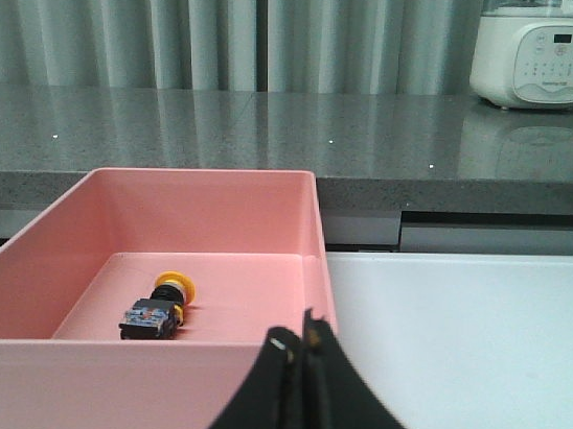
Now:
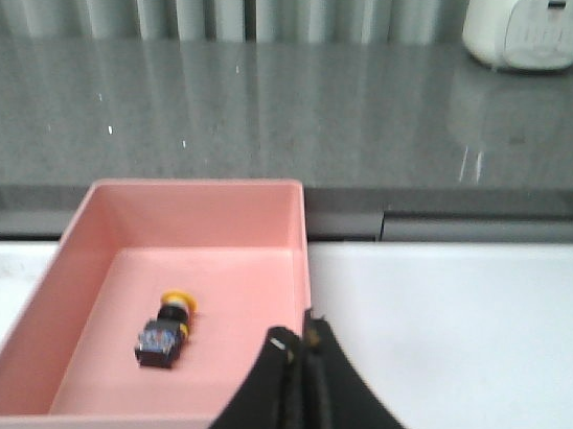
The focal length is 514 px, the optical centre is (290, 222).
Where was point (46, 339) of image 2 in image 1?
[20, 303]
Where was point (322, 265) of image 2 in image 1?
[335, 265]
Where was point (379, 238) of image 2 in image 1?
[396, 249]
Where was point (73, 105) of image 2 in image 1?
[81, 124]
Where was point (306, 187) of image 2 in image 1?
[319, 177]
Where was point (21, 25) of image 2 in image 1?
[40, 78]
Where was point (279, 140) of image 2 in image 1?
[289, 148]
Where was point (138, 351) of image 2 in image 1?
[124, 326]
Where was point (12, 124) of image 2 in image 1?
[16, 134]
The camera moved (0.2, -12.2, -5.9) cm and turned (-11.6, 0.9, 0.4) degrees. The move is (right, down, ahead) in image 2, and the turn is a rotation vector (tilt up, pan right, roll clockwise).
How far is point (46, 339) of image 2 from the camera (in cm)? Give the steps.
In image 1: (20, 303)
Lens distortion: small
With the camera's turn undone = (20, 303) rotated by (11.6, -0.9, -0.4) degrees = (13, 200)
Parallax in y = 200 - 339 = -139 px
Pixels from centre = 200 - 222 = -22 px
Depth = (focal length * move down - pixels from centre * move ahead) / parallax = (514 * (-12.2) - (-22) * (-5.9)) / (-139) = (-6270.8 - 129.8) / (-139) = -6400.6 / (-139) = 46.0 cm
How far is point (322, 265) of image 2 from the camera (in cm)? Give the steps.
In image 1: (335, 265)
Lens distortion: small
With the camera's turn undone = (335, 265) rotated by (11.6, -0.9, -0.4) degrees = (327, 160)
Parallax in y = 160 - 265 = -105 px
Pixels from centre = 160 - 222 = -62 px
Depth = (focal length * move down - pixels from centre * move ahead) / parallax = (514 * (-12.2) - (-62) * (-5.9)) / (-105) = (-6270.8 - 365.8) / (-105) = -6636.6 / (-105) = 63.2 cm
